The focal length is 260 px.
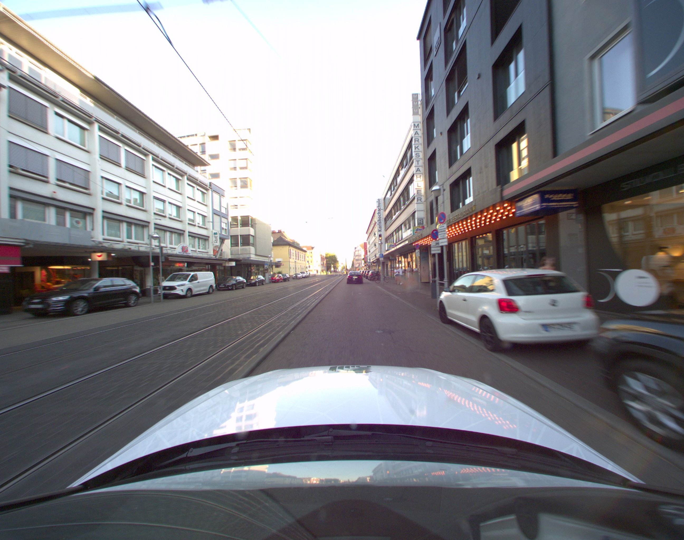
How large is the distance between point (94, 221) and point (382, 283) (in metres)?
22.8

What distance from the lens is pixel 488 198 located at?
876cm

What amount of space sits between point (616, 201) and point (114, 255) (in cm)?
2620

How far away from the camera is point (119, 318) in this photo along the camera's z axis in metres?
10.1

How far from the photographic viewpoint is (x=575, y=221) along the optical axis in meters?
7.40

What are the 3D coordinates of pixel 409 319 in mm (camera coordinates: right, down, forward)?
(1868, 1523, 7664)

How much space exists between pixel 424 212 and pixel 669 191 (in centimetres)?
1618

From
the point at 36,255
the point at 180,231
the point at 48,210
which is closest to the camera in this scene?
the point at 48,210

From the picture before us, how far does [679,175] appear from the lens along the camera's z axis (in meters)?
5.04

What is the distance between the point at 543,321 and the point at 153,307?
1715 centimetres

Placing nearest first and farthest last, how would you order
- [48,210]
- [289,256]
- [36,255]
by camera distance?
1. [48,210]
2. [36,255]
3. [289,256]

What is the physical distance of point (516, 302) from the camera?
14.0ft

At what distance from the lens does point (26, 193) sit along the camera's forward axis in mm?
13379

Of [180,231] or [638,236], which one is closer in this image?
[638,236]

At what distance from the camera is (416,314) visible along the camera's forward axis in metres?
8.63

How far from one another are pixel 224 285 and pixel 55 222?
12.9m

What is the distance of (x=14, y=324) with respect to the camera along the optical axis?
31.8 feet

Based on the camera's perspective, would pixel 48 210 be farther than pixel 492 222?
Yes

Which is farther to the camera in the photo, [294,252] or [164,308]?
[294,252]

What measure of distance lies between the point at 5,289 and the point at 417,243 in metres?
23.6

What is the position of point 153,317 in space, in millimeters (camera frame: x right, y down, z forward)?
(-6972, 1761, 9236)

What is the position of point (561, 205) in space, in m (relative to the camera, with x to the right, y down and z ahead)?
(5.78, -1.69, 6.89)

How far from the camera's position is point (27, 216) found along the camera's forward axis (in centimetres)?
1360
